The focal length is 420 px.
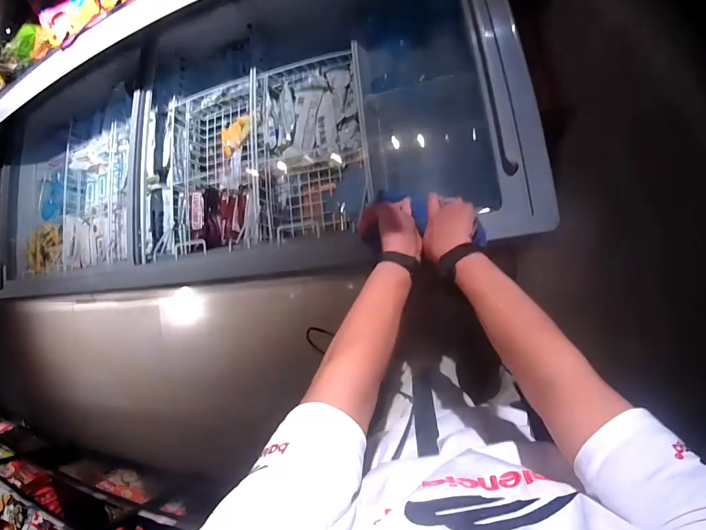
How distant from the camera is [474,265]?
0.478 meters

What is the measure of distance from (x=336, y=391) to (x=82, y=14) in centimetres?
77.7

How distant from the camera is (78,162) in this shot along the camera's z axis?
132.2 cm

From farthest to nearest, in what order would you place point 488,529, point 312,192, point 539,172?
point 312,192, point 539,172, point 488,529

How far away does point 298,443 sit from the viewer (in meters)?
0.301

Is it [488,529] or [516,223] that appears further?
[516,223]

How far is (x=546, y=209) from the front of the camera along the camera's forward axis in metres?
0.651

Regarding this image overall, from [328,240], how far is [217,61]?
0.721 meters

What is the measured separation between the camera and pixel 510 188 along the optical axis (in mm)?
670

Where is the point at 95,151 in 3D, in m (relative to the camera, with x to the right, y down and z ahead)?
(-0.948, -0.367, 1.286)

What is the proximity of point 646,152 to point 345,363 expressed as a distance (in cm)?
134.4

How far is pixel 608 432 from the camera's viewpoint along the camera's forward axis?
0.881ft

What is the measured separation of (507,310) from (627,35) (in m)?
1.516

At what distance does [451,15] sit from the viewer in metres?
0.966

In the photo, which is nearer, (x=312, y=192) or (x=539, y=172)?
(x=539, y=172)

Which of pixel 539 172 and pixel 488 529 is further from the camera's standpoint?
pixel 539 172

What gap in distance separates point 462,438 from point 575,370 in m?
0.244

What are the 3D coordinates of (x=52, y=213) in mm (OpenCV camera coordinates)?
(-1255, -161, 1417)

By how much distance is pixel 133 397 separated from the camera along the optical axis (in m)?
2.100

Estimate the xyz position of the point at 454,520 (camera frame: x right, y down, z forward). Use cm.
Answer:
(6.9, 19.9, 27.6)

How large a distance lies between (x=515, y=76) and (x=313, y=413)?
64.3cm

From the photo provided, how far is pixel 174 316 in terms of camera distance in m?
1.777

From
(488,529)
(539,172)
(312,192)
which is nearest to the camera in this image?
(488,529)
